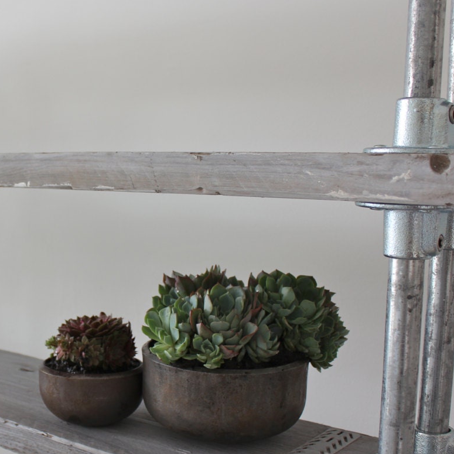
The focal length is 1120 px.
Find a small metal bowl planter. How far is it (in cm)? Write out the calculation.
Position in the image: (224, 399)
Edges: (145, 395), (305, 404)
Apparent size = sqrt((305 - 145)**2 + (404 - 395)**2) = 160 px
True size ~ 15.5 cm
Depth = focal length * true size / apparent size = 1120 * 15.5 / 160 = 108.5 cm
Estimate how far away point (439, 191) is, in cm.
88.6
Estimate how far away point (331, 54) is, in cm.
129.7
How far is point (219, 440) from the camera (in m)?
1.104
